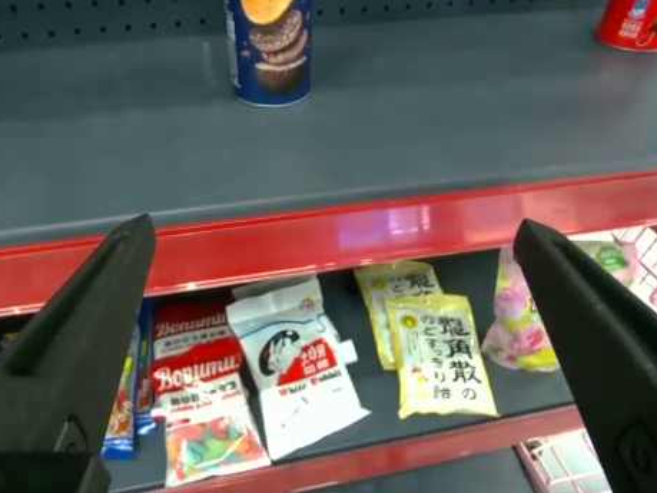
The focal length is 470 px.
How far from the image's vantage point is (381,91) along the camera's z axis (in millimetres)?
406

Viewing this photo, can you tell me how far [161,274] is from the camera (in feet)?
0.911

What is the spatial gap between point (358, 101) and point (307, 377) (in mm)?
383

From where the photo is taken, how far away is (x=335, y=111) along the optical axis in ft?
1.242

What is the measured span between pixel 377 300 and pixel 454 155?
440 millimetres

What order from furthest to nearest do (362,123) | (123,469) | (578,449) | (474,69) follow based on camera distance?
(578,449) → (123,469) → (474,69) → (362,123)

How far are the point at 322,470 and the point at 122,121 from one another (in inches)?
19.06

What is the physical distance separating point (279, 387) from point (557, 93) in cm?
45.8

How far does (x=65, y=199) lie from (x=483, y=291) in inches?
26.38

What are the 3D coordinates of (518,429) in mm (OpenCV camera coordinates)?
(263, 253, 660)

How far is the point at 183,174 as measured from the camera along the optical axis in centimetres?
31.1

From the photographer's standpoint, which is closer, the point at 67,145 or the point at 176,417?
the point at 67,145

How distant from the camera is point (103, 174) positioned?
31.0cm

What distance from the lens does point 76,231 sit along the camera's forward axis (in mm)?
268

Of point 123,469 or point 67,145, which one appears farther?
point 123,469

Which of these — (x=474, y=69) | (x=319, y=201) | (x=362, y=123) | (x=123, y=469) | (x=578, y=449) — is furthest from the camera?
(x=578, y=449)

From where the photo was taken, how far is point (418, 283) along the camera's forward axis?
30.67 inches

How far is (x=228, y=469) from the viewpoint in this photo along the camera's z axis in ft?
1.879

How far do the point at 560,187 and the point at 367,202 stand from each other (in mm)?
131

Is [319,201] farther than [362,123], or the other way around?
[362,123]

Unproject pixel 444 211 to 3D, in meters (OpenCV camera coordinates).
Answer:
(0.074, -0.022, 0.305)

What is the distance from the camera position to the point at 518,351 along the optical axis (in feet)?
2.204

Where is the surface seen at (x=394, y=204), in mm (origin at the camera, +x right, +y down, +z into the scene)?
(41, -26, 297)
